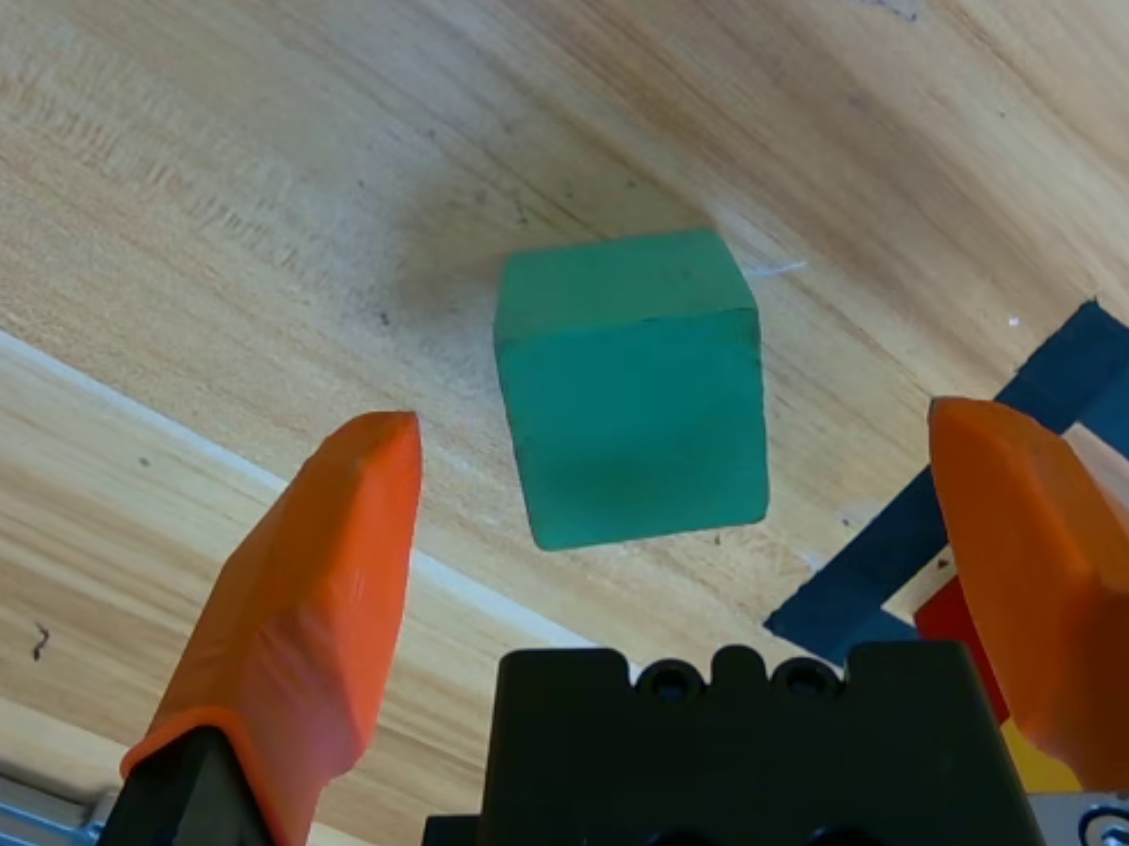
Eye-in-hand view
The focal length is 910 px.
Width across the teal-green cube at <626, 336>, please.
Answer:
3.9 cm.
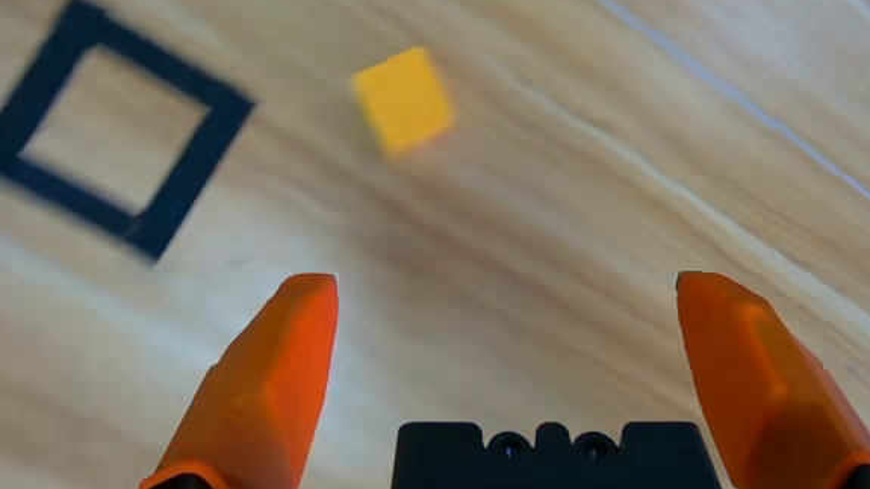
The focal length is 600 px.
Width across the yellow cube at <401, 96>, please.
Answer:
3.9 cm.
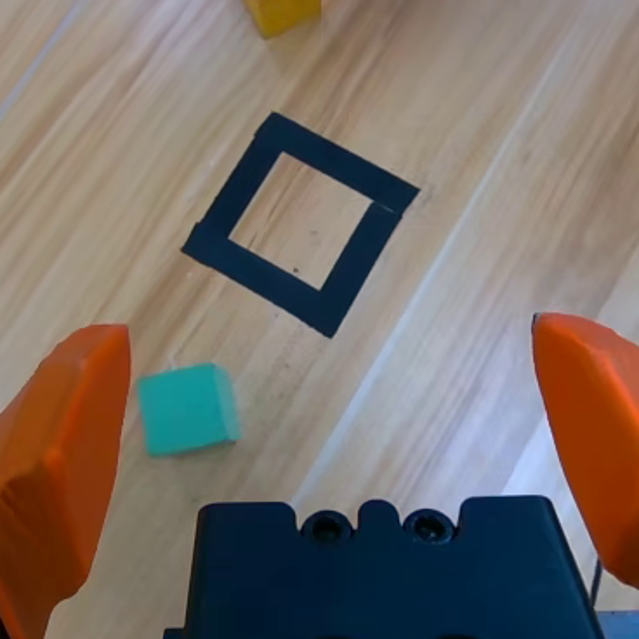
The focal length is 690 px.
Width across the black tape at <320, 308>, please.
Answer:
10.1 cm.
